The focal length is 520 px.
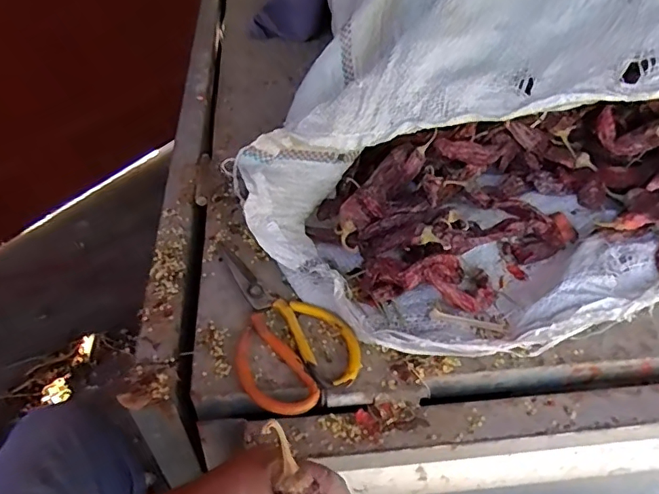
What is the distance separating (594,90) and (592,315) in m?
0.201

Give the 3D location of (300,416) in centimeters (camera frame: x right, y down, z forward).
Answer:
(-2.3, 13.7, 42.1)

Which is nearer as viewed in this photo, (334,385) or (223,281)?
(334,385)

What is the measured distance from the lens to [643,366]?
1.546 ft

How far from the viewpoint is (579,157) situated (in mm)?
575

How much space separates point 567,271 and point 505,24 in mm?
249

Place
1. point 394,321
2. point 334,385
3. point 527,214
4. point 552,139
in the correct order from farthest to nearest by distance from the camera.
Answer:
1. point 552,139
2. point 527,214
3. point 394,321
4. point 334,385

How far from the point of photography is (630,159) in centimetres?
56.5

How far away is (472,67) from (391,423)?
33.8 cm

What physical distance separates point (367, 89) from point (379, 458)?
0.329 metres

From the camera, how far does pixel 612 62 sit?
45.6cm

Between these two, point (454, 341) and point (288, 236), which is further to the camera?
point (288, 236)

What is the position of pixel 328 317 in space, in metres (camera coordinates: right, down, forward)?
(-0.001, 0.065, 0.479)

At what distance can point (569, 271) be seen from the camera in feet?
1.641

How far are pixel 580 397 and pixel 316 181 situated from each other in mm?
316

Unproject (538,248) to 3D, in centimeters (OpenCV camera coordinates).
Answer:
(21.7, 0.2, 53.4)

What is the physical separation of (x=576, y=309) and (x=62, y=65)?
4.457 ft

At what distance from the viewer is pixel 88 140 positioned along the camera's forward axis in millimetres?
1565

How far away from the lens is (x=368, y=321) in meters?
0.458

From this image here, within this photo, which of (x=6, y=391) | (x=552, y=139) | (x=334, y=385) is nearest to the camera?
(x=334, y=385)

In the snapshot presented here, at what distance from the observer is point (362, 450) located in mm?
406

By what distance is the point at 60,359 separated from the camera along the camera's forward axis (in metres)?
1.163

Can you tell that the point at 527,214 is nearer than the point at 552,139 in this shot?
Yes
